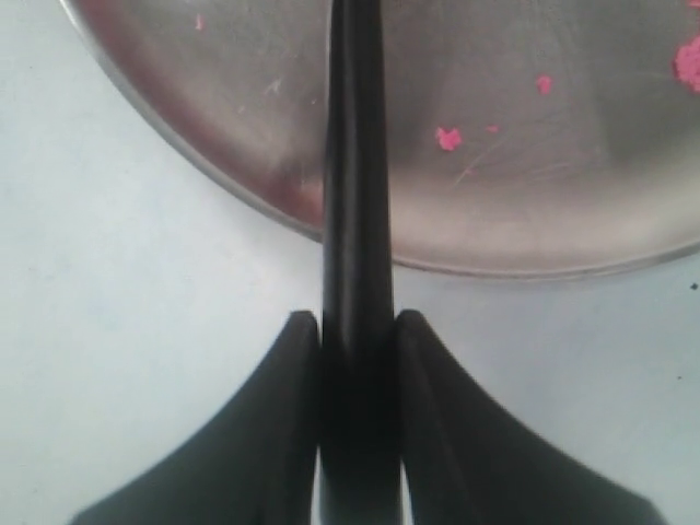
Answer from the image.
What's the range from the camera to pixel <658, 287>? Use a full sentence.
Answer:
In this image, the depth of pixel <658, 287> is roughly 171 mm.
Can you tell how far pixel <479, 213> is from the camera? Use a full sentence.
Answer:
The depth of pixel <479, 213> is 163 mm.
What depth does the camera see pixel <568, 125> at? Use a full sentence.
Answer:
Looking through the camera, pixel <568, 125> is about 160 mm away.
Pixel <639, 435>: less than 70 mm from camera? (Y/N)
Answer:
N
